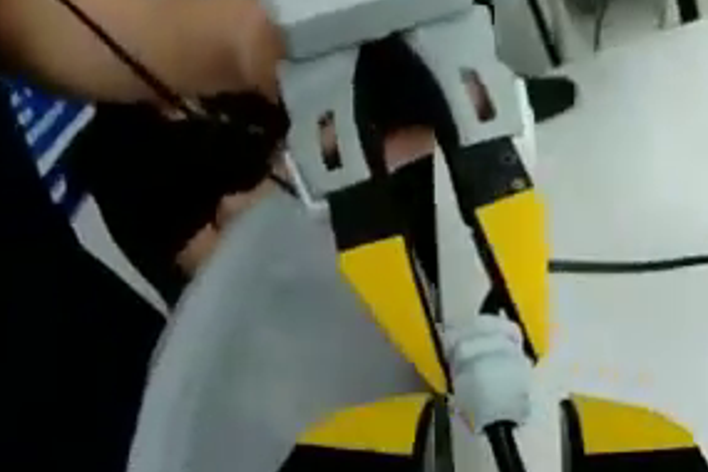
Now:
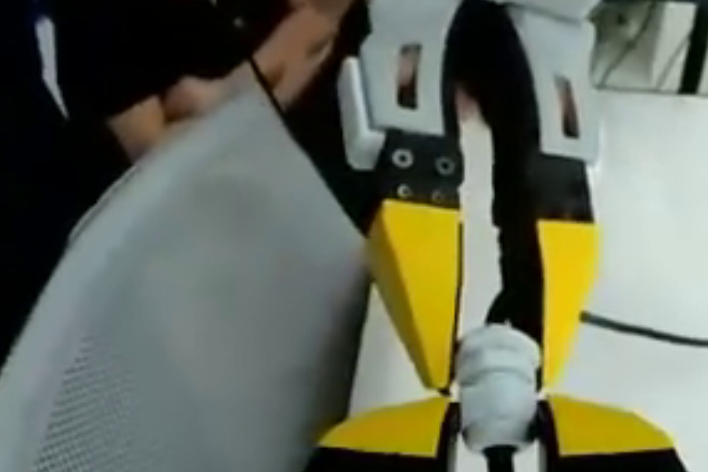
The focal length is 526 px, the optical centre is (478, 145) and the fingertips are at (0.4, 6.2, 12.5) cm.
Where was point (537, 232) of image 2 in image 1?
[480, 220]
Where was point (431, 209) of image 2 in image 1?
[378, 244]
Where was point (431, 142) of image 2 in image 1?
[363, 188]
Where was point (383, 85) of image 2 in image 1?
[313, 160]
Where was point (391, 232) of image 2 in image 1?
[352, 278]
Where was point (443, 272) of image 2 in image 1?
[405, 292]
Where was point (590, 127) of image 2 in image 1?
[508, 103]
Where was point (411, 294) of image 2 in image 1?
[384, 322]
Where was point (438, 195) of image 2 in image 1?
[381, 228]
